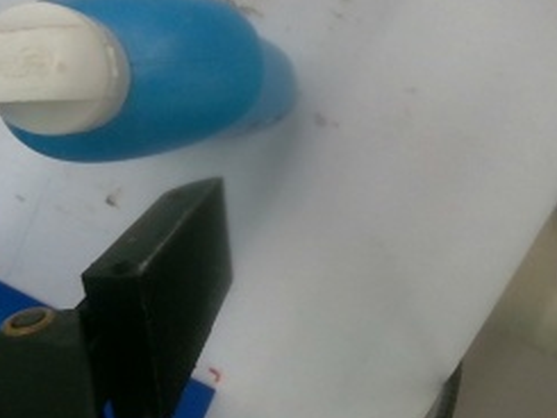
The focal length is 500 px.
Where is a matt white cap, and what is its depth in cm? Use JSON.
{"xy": [37, 69], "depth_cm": 11.4}
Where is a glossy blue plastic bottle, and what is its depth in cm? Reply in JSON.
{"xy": [173, 73], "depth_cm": 14.4}
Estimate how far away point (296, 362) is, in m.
0.337
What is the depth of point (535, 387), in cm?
103.5
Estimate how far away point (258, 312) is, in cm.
33.0
